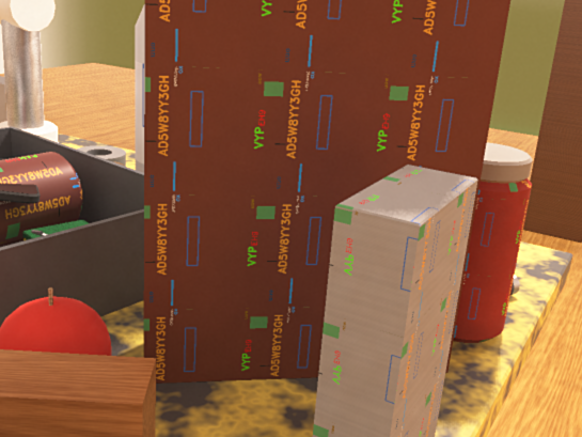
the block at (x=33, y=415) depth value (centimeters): 34.6
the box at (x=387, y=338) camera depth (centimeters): 31.7
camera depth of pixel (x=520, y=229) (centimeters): 51.6
